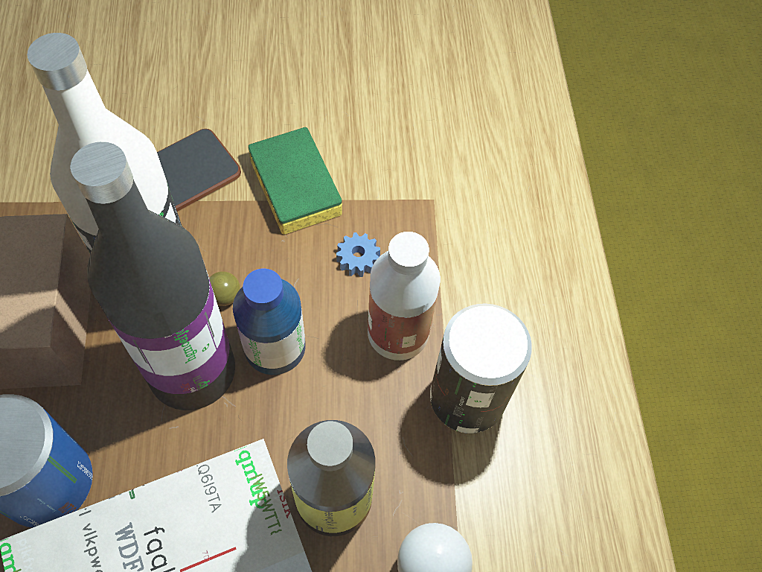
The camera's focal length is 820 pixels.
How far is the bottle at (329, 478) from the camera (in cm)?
56.6
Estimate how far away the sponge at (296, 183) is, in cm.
83.7
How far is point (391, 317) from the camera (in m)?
0.656
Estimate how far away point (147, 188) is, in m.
0.583
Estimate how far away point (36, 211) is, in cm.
78.8
